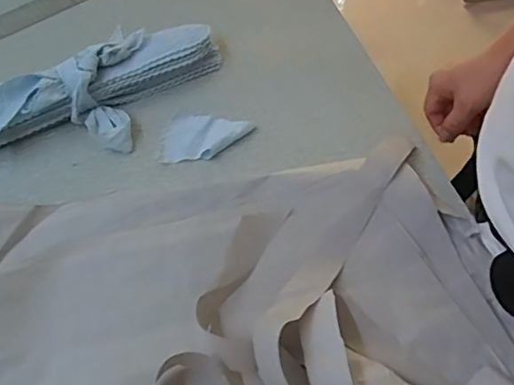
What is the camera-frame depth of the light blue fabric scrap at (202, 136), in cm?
57.8
